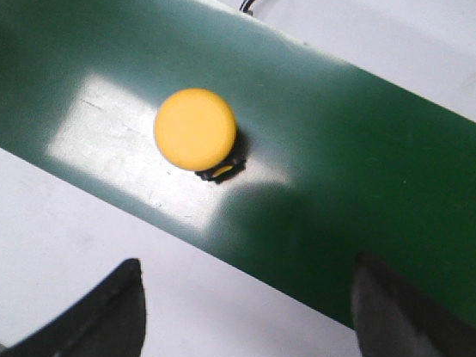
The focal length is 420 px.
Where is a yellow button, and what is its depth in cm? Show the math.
Pixel: (195, 130)
Edges: (195, 89), (195, 170)
Span in pixels = 170 - 89 = 81 px
True span ≈ 3.6 cm
Depth = focal length · true span / span in pixels = 420 · 3.6 / 81 = 18.7 cm
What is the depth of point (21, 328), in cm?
33.3
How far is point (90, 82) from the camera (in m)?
0.268
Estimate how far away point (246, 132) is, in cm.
26.4
